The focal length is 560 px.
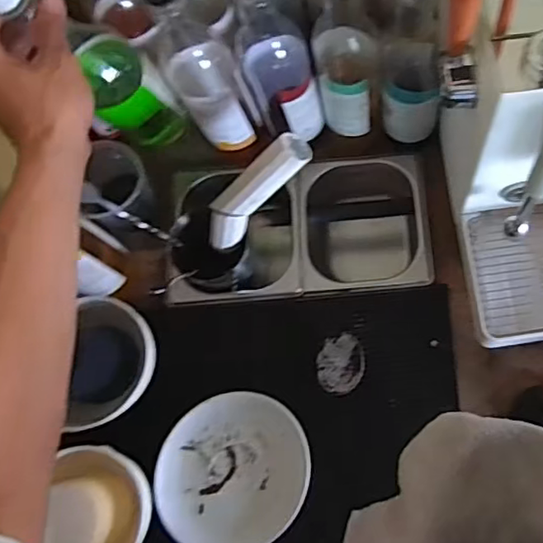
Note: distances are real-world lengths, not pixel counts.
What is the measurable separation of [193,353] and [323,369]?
0.602 ft

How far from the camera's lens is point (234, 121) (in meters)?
0.643

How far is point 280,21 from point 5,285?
0.337 meters

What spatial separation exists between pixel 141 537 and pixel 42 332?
0.293m

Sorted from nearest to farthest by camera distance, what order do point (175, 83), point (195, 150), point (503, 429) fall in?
point (503, 429) < point (175, 83) < point (195, 150)

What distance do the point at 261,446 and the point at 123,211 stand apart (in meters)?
0.279

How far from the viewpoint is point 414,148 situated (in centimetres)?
68.3

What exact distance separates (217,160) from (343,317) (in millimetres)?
293

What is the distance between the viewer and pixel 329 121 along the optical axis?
667 millimetres

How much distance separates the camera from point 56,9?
0.465 m

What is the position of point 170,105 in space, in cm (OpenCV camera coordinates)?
(-9.8, -17.8, 61.6)

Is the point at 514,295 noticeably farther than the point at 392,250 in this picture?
No

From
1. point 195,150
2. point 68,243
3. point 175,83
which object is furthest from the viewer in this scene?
point 195,150

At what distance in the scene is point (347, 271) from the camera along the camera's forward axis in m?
0.813

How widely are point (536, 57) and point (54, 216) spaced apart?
346 millimetres

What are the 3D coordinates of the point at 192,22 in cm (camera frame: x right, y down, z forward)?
(-7.6, -26.2, 59.6)

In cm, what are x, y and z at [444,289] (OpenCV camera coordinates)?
(20.3, 2.0, 62.7)

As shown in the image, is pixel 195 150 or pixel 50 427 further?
pixel 195 150

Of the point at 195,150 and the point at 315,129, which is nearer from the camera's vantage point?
the point at 315,129

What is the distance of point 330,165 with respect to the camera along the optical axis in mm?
692

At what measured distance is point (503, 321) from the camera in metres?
0.565

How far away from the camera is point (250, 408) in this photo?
633 millimetres

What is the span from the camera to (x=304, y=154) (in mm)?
534
